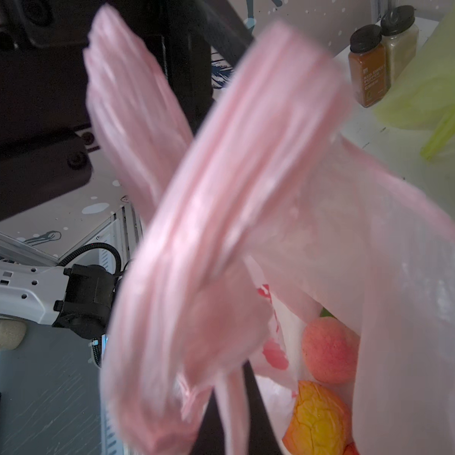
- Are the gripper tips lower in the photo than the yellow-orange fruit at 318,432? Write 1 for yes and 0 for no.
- 0.
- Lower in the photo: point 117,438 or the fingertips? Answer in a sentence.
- In the photo, point 117,438 appears lower than the fingertips.
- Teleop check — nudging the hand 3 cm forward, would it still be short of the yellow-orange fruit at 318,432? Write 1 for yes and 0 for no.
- 1
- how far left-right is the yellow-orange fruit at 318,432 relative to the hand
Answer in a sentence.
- The arm's lateral step to align the jaws with the yellow-orange fruit at 318,432 is 7.2 cm right.
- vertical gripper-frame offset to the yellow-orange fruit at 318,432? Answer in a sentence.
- In the eye-in-hand camera, the up/down gap between the gripper's aim and the yellow-orange fruit at 318,432 is 15.6 cm down.
